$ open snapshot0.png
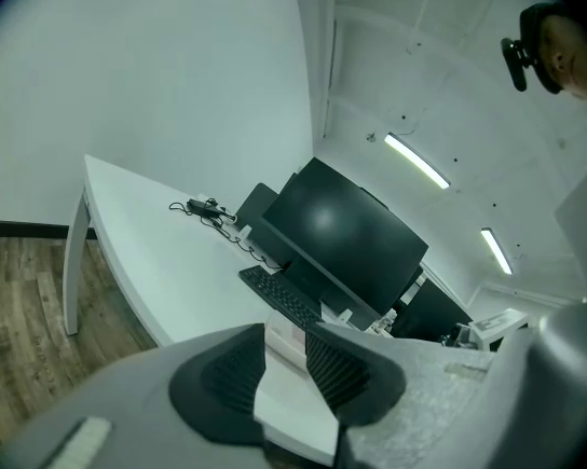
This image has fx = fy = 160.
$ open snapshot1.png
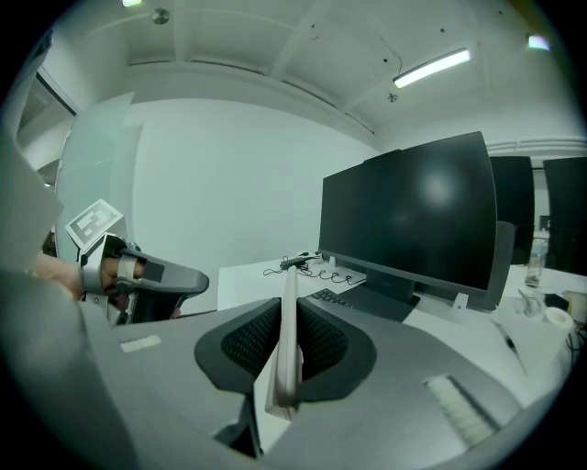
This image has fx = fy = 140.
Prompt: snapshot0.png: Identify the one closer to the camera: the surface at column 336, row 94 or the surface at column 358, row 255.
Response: The surface at column 358, row 255

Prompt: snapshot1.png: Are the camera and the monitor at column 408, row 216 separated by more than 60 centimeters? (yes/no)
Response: No

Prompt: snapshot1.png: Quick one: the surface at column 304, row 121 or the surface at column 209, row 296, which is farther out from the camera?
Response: The surface at column 304, row 121

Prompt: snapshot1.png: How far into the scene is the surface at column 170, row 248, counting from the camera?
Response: Approx. 104.3 centimeters

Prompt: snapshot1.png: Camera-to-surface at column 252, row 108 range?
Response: Approx. 129.9 centimeters

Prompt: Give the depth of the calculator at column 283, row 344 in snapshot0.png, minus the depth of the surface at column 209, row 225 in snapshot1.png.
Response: -97.9 centimeters

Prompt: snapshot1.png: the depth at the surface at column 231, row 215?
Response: Approx. 127.5 centimeters

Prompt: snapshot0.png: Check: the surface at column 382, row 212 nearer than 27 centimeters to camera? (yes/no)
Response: No

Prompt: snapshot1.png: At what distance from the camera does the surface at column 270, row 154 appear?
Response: Approx. 141.5 centimeters

